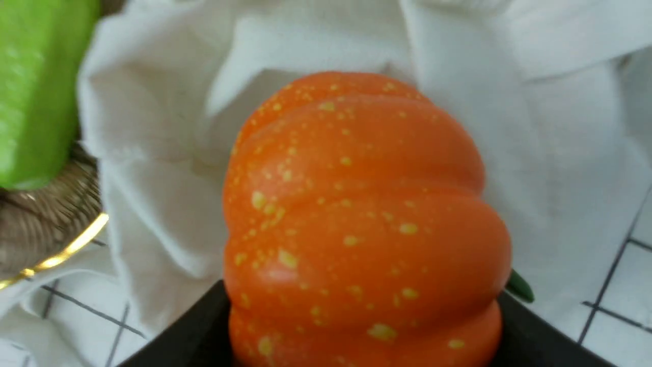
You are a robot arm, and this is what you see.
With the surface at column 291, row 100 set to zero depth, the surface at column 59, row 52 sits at 134 mm.
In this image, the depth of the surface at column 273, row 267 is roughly 73 mm.
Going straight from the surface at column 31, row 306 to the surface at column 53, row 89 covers 135 mm.
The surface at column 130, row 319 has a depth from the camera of 272 mm.
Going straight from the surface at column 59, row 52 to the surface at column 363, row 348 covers 229 mm.
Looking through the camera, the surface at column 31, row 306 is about 278 mm away.
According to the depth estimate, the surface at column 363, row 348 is 72 mm from the camera.
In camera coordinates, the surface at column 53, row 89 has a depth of 230 mm.
